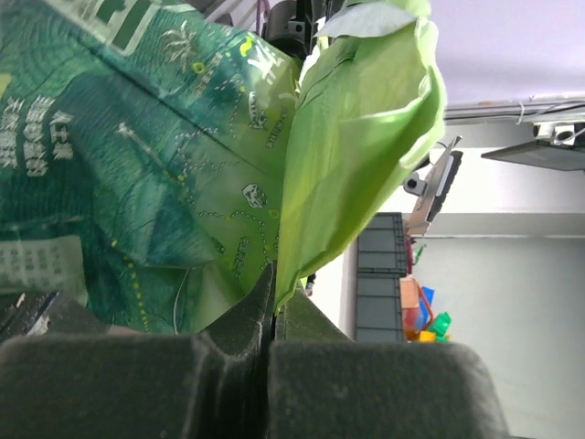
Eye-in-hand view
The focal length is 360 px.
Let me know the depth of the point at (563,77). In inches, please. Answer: Roughly 31.1 inches
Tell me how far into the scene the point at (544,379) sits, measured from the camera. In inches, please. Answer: Roughly 132.0 inches
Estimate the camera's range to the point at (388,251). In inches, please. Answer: Roughly 175.6 inches
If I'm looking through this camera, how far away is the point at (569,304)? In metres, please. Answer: Roughly 3.595 metres
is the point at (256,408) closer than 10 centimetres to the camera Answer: Yes
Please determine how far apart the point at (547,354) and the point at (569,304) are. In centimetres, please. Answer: Roughly 58.7 centimetres
